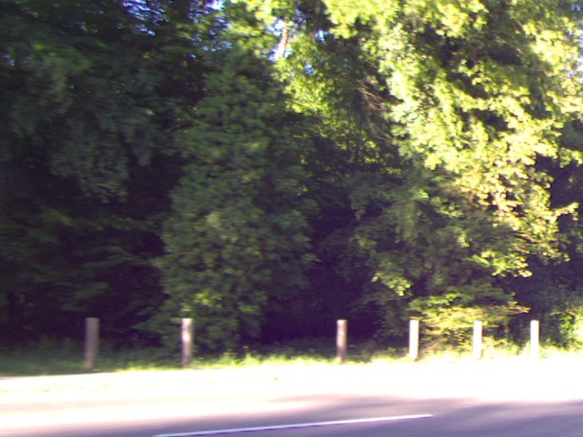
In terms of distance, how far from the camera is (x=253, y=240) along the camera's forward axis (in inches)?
687

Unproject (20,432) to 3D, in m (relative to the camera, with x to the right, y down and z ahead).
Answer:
(-2.46, 1.94, 7.97)

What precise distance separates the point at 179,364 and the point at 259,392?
5250 mm

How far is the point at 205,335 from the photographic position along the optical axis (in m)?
16.9

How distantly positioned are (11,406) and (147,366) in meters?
5.57

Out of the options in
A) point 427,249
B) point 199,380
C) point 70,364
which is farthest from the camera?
point 427,249

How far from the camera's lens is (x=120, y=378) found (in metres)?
12.5

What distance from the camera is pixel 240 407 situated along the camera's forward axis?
30.8 feet

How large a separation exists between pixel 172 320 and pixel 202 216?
7.16ft

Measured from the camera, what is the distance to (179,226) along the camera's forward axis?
17.0m

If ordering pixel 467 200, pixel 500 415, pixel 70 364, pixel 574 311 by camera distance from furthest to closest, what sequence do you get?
1. pixel 574 311
2. pixel 467 200
3. pixel 70 364
4. pixel 500 415

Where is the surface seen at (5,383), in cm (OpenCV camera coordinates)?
(-393, 229, 1224)

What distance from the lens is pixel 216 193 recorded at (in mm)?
17193

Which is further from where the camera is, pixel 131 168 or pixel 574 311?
pixel 574 311

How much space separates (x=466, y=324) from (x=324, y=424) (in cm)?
1161

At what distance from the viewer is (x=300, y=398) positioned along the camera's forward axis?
395 inches

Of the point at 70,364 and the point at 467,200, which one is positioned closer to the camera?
the point at 70,364

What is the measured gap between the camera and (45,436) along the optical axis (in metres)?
7.81

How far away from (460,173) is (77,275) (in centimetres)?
908

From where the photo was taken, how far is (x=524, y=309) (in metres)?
21.3

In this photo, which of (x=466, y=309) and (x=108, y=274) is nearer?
(x=466, y=309)

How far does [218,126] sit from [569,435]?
11.8 meters

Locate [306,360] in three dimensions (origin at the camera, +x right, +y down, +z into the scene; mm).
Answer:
(329, 2824, 16491)
